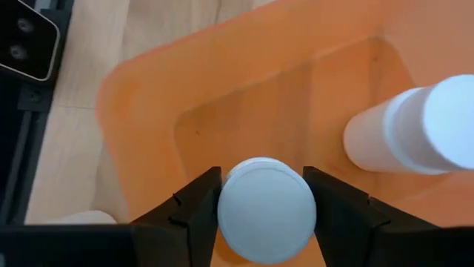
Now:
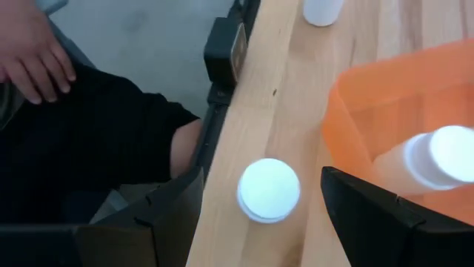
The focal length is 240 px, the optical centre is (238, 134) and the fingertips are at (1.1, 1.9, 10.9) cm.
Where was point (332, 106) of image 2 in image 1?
[105, 126]
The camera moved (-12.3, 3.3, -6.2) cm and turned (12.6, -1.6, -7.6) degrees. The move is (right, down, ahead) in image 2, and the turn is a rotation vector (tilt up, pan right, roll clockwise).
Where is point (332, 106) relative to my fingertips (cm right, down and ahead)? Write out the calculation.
Match in image 1: (105, 126)
Lens distortion: small
Corrected for the turn = (105, 126) rotated by (-12.6, 1.6, 7.6) degrees = (111, 162)
Disparity in x = 111 - 332 = -221 px
Pixels from centre = 111 - 238 = -127 px
Depth = (focal length * move right - pixels from centre * move ahead) / disparity = (240 * (-12.3) - (-127) * (-6.2)) / (-221) = (-2952 - 787.4) / (-221) = -3739.4 / (-221) = 16.9 cm
Right of the camera = (x - centre x) * depth / focal length = (332 - 238) * 16.9 / 240 = 6.6 cm
Down from the camera = (y - centre y) * depth / focal length = (106 - 134) * 16.9 / 240 = -2.0 cm
Offset = (right, down, depth) - fingertips = (6.6, -2.0, 16.9) - (1.1, 1.9, 10.9) = (5.5, -3.9, 6.0) cm
Would closing now pinch that exact spot? no
